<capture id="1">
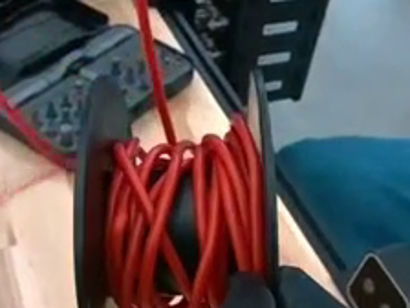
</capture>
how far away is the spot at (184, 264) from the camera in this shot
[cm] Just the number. 12.4
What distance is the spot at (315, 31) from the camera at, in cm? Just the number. 75.9
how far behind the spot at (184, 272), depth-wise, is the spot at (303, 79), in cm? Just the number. 68.5
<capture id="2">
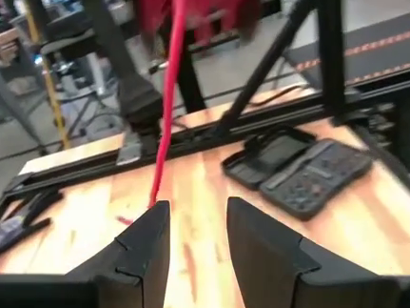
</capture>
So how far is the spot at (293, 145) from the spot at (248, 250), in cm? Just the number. 50.6
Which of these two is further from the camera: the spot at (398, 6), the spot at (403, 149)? spot at (398, 6)
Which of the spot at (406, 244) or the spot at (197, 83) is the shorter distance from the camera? spot at (406, 244)
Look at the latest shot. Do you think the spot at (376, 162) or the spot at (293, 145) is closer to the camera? spot at (376, 162)
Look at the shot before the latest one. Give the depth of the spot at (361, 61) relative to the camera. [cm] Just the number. 202.5
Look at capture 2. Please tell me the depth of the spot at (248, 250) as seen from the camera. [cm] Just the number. 8.5
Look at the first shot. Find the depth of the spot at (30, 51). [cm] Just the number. 52.3
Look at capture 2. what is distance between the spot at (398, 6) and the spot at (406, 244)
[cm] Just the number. 375.8
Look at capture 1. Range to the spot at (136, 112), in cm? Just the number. 48.2
